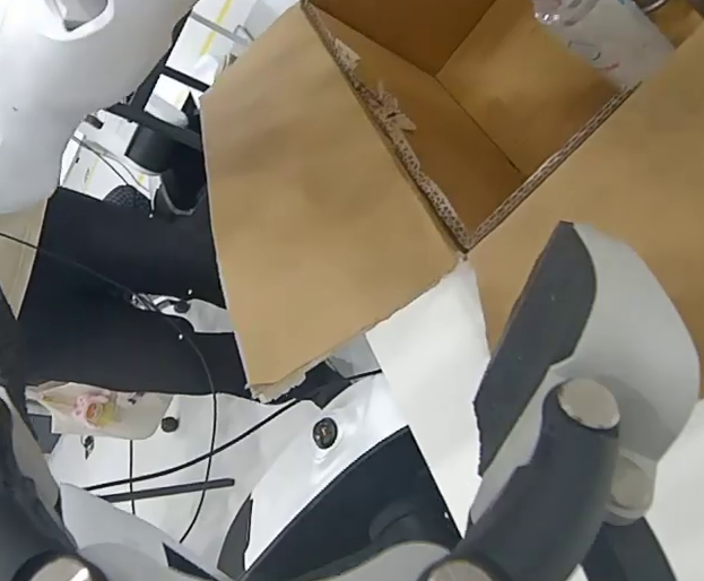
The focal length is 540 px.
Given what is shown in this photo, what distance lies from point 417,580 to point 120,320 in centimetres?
109.8

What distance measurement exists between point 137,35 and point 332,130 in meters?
0.12

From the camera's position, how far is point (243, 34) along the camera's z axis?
7.154ft

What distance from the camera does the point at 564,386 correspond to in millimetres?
83

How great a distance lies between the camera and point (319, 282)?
10.93 inches

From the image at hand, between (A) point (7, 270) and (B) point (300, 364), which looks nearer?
(B) point (300, 364)

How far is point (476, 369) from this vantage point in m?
0.43

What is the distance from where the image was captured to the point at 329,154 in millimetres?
312

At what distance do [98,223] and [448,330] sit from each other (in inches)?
34.16

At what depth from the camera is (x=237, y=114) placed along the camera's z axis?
15.84 inches

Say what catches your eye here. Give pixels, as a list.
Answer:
- clear bottle [587,31]

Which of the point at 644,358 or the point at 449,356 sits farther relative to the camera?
the point at 449,356

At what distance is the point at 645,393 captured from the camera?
86mm

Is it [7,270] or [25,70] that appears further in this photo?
[7,270]

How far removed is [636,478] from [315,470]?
0.86m

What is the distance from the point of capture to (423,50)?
1.569ft

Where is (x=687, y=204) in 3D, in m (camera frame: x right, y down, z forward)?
(0.107, -0.026, 0.181)

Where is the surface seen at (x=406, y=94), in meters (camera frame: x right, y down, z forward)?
(0.038, -0.128, 0.366)
